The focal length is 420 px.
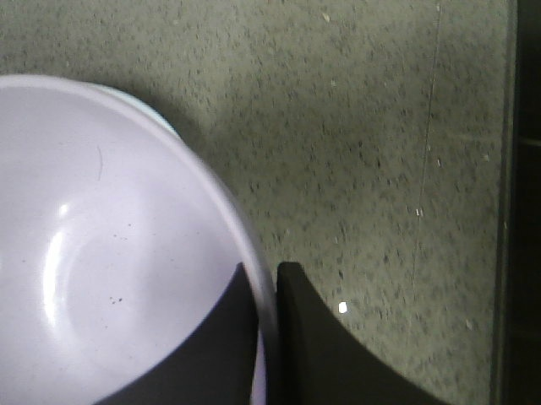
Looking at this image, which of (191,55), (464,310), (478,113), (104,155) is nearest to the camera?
(104,155)

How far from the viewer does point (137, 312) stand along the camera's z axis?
147mm

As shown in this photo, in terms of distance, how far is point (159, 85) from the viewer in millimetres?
352

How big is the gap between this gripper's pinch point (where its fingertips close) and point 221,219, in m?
0.028

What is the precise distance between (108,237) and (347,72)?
25.0cm

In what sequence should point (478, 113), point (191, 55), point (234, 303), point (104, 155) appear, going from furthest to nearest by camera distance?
1. point (191, 55)
2. point (478, 113)
3. point (104, 155)
4. point (234, 303)

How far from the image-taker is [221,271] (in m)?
0.138

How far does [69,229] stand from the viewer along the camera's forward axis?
6.04 inches

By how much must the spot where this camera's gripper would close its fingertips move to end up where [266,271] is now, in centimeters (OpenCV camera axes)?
(-0.1, -0.9, -1.4)

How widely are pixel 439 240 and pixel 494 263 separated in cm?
3.8

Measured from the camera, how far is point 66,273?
0.509 feet

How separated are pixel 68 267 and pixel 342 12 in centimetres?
30.2

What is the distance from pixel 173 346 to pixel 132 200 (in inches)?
2.05

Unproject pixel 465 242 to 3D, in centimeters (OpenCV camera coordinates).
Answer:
(13.5, 3.7, 29.3)

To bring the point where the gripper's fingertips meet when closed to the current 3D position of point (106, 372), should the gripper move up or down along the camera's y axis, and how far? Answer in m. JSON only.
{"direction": "down", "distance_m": 0.033}

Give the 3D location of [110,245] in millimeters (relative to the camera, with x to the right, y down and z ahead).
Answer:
(-58, 20, 152)

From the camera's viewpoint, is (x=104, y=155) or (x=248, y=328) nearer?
(x=248, y=328)

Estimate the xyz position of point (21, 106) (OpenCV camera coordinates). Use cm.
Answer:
(-7.5, -2.5, 12.7)

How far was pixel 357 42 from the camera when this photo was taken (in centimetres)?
34.7

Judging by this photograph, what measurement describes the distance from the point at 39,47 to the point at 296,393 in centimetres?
40.7

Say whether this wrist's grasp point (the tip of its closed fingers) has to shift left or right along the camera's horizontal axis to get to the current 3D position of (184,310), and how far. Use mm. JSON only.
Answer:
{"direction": "left", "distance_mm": 30}

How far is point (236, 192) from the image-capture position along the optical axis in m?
0.318

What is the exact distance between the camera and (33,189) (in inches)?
5.76

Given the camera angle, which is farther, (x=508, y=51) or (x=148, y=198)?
(x=508, y=51)

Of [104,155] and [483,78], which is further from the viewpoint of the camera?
[483,78]

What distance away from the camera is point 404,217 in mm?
301

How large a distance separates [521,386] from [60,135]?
11.53 inches
